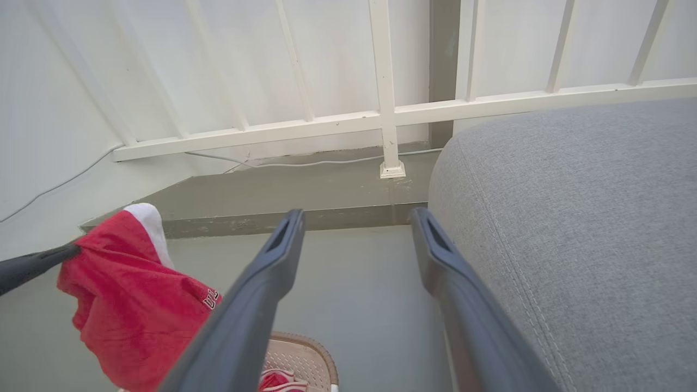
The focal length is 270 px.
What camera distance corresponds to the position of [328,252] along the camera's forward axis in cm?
67.6

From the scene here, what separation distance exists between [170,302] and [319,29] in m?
0.801

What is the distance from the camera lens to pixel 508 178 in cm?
27.8

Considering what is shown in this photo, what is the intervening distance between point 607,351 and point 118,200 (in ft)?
3.844

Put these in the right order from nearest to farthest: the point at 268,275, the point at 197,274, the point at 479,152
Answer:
the point at 268,275, the point at 479,152, the point at 197,274

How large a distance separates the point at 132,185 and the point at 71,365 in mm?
540

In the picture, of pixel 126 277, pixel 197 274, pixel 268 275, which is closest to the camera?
pixel 268 275

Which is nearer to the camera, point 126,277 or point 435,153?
point 126,277

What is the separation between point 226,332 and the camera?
0.199 feet

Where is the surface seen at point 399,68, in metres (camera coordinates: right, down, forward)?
(0.158, -0.397, 0.828)

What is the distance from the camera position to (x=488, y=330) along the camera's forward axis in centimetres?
6.1

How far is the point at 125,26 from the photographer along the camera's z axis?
61.5cm

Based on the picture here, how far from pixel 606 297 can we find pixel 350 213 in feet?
1.825

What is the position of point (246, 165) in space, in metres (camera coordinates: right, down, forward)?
(-0.378, -0.110, 0.977)

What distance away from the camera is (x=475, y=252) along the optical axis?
25.8 cm

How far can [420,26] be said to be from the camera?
75.4 centimetres

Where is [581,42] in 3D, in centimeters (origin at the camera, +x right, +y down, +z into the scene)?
(65.4, -43.2, 71.7)

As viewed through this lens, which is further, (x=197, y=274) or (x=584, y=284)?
(x=197, y=274)

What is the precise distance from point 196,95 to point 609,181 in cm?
105.7

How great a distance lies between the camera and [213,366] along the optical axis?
5.4cm

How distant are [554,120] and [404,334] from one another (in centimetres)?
41.8

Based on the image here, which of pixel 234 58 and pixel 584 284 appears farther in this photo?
pixel 234 58

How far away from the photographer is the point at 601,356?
0.478 feet
